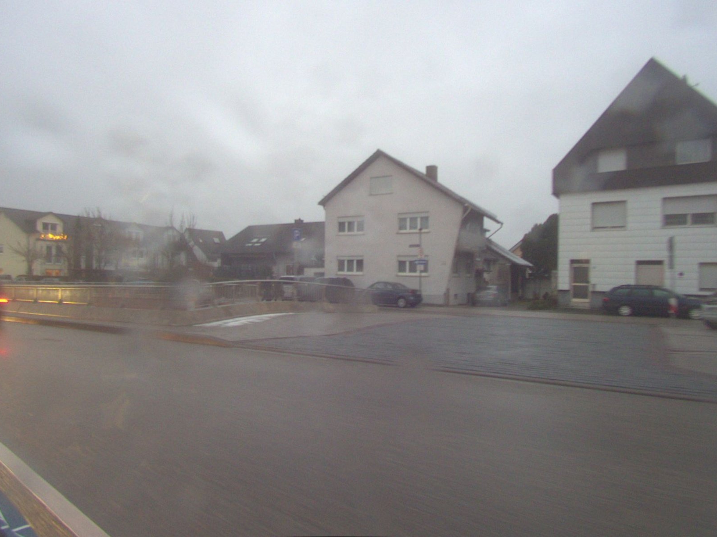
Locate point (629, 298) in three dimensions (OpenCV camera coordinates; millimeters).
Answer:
(12725, 1379, 21630)

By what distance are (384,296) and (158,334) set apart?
662 inches

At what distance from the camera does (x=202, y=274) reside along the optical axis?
137 feet

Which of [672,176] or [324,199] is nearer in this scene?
[672,176]

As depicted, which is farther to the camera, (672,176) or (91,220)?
(91,220)

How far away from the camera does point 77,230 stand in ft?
164

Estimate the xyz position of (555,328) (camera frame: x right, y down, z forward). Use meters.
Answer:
(4.59, 1.37, 10.68)

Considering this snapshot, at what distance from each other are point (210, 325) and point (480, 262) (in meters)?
27.9

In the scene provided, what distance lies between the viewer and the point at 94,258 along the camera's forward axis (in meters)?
50.2

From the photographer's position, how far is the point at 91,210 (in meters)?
50.8

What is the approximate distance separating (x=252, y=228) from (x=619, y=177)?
42502 millimetres

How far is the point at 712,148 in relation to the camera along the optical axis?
22191mm

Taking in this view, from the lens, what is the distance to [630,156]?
23933 millimetres

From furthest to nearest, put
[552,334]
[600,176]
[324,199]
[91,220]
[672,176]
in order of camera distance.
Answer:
[91,220]
[324,199]
[600,176]
[672,176]
[552,334]

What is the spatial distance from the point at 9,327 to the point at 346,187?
22711 mm

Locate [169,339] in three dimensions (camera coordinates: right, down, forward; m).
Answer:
(-4.34, 1.59, 10.11)

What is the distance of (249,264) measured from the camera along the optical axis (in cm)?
5232

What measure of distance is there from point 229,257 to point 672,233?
4157 centimetres

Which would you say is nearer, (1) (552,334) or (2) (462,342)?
(2) (462,342)

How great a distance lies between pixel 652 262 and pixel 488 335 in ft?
62.1

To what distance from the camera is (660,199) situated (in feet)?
76.2

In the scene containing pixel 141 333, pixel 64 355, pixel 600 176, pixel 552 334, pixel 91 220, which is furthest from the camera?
pixel 91 220

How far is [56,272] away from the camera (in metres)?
52.7
